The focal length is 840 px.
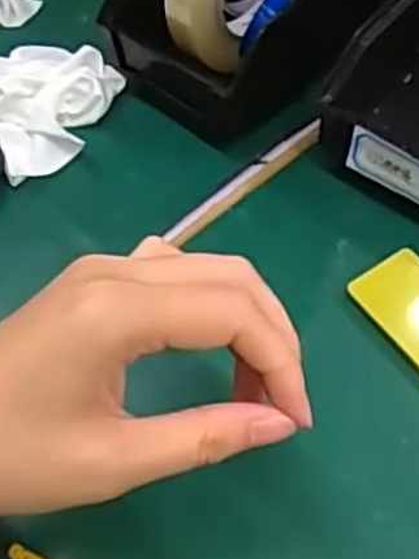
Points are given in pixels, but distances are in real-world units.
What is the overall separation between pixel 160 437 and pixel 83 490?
0.027 metres

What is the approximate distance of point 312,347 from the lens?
1.291 feet

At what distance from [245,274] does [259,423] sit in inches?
1.86

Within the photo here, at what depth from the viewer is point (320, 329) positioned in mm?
396

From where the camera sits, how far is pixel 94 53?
1.564 ft

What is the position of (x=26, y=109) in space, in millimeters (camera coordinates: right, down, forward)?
(-103, -96, 462)

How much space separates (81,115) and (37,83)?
0.031 m

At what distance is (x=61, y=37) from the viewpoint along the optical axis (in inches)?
19.84

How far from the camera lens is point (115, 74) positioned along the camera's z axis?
1.554 feet

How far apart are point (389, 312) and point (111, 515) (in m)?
0.150

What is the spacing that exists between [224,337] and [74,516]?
5.34 inches

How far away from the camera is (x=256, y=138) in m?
0.454

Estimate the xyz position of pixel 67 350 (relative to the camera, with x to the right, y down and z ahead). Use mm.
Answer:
(-42, 20, 252)

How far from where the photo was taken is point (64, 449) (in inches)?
10.07

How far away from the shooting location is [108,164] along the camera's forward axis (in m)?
0.458

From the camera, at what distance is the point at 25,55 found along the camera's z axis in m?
0.484

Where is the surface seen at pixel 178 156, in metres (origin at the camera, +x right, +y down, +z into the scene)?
(-0.017, -0.068, 0.457)
